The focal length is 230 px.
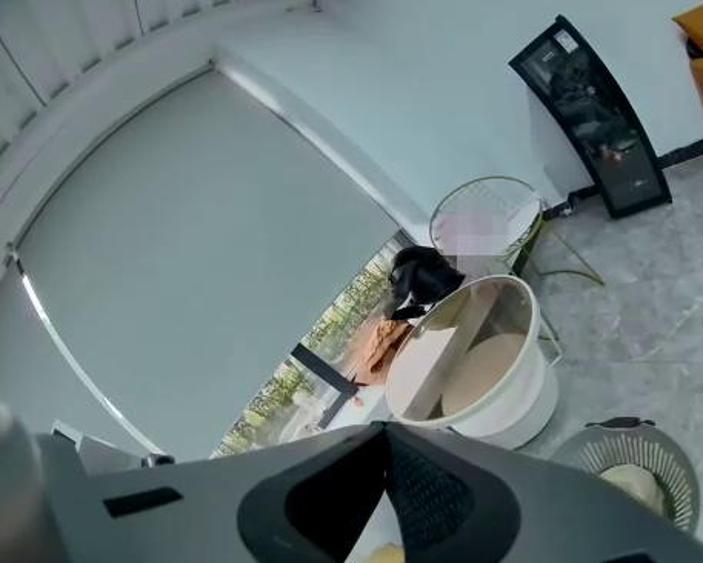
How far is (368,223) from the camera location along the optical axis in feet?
4.31

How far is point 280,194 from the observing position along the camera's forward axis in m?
1.22

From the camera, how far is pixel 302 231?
120.6 centimetres

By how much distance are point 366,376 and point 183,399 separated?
34.77 inches

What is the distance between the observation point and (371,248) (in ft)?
4.22

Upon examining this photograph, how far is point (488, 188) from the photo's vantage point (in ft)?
3.45

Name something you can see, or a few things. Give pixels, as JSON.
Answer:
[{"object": "pale cloth", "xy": [639, 488]}, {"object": "basket", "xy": [600, 449]}]

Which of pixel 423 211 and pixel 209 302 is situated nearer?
pixel 209 302

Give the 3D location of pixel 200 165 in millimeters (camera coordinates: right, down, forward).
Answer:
(-827, -641, 1137)

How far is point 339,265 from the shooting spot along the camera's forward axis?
3.997ft

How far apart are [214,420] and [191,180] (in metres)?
1.20

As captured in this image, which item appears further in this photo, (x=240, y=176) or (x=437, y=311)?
(x=240, y=176)

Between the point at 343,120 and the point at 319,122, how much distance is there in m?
0.14

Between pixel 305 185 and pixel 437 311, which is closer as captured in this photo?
pixel 437 311

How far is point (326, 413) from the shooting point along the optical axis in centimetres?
113.0

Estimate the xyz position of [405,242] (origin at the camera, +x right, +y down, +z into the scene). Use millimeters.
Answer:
(337, -254, 1445)

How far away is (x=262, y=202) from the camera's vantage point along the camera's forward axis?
1183 mm

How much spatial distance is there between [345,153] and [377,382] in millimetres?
1235
